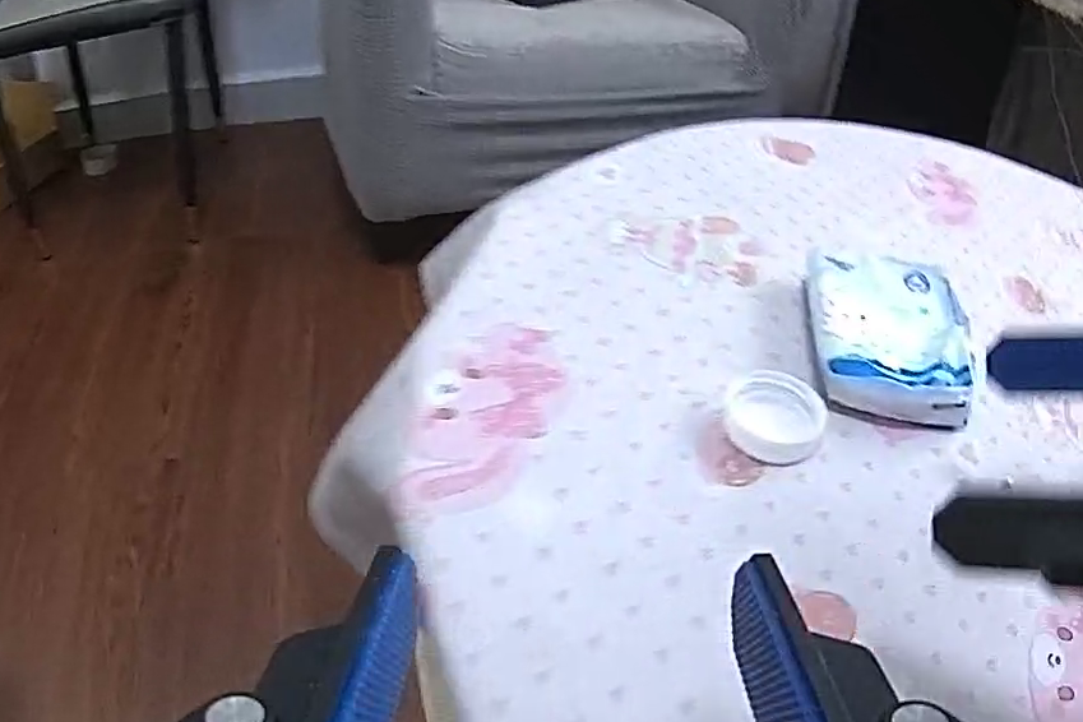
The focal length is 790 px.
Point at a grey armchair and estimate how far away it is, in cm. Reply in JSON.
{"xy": [541, 23], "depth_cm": 99.9}
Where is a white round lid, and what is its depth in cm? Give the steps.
Location: (773, 415)
Opposite edges: (722, 403), (823, 433)
Size in pixels = sqrt((823 - 722)**2 + (433 - 403)**2) = 105 px
Real size ~ 3.3 cm
Depth = focal length * real size / size in pixels = 790 * 3.3 / 105 = 24.8 cm
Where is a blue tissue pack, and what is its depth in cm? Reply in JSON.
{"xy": [888, 336], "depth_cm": 25.0}
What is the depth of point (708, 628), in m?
0.179
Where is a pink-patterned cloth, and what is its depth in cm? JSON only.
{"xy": [643, 546], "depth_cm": 19.6}
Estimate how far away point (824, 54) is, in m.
1.480
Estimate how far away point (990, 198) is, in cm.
38.0
